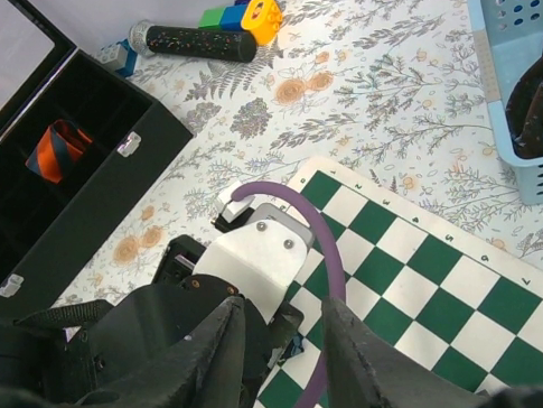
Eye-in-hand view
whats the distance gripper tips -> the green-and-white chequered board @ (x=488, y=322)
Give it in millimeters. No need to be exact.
305 mm

